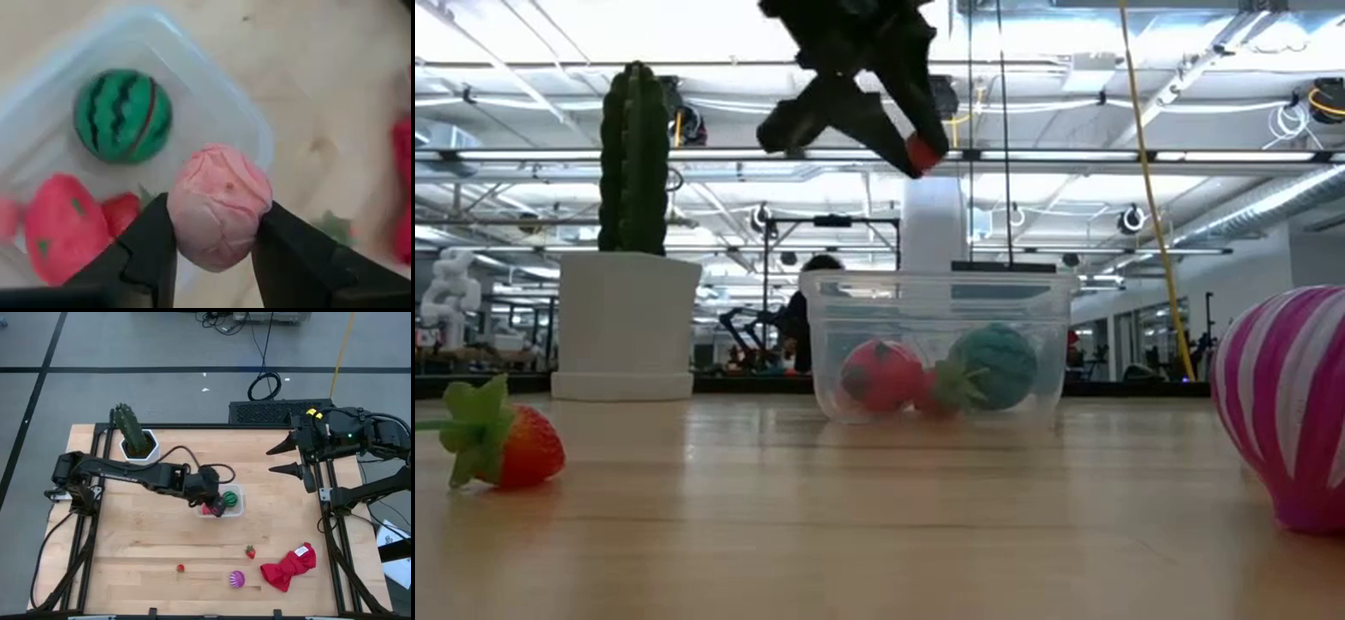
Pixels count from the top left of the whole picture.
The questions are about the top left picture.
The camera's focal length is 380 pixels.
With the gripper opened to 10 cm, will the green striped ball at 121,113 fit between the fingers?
yes
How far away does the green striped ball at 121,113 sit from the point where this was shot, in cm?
21.2 cm
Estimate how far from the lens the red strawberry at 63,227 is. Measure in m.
0.202 m
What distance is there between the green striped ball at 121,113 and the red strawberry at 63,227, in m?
0.070 m
